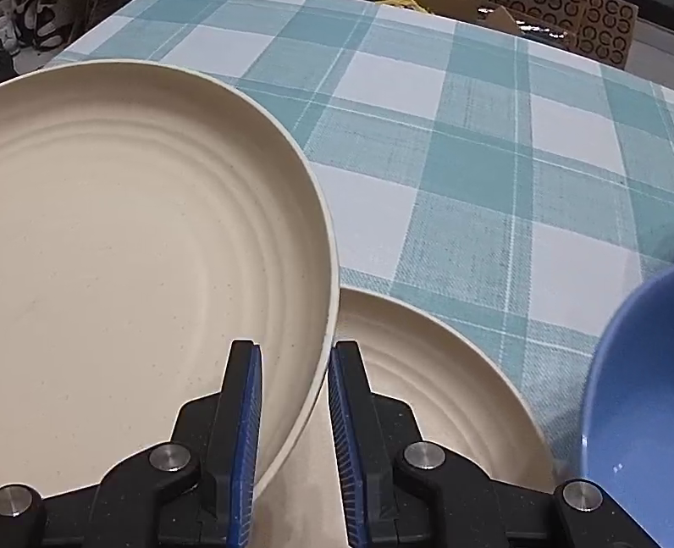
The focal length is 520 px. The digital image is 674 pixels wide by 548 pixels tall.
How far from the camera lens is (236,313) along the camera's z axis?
0.500ft

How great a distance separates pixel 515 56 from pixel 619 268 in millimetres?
243

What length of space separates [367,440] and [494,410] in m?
0.12

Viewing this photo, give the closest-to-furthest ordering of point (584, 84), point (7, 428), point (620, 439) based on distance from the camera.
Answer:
point (7, 428), point (620, 439), point (584, 84)

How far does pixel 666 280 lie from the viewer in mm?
167

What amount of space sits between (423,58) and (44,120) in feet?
1.06

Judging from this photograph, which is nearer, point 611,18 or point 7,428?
point 7,428

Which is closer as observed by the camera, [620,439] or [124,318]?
[124,318]

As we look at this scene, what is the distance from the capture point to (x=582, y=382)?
0.774 feet

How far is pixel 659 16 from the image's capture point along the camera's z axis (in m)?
1.46

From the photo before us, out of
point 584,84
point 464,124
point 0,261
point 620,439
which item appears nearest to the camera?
point 0,261

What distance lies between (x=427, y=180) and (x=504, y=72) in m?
0.17

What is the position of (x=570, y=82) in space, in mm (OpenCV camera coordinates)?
(213, -166, 410)

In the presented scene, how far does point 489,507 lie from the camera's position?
68 millimetres

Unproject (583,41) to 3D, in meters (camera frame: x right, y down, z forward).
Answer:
(0.562, -0.500, 0.977)

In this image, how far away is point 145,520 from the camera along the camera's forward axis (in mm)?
63

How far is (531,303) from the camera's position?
0.26m

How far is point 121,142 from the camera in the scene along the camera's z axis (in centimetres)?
18.1

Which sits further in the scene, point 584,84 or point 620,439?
point 584,84

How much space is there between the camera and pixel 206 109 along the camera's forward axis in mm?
176

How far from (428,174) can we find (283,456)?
9.44 inches

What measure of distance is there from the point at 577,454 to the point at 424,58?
36.3 centimetres

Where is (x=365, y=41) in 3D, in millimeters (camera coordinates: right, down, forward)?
(27, -200, 420)
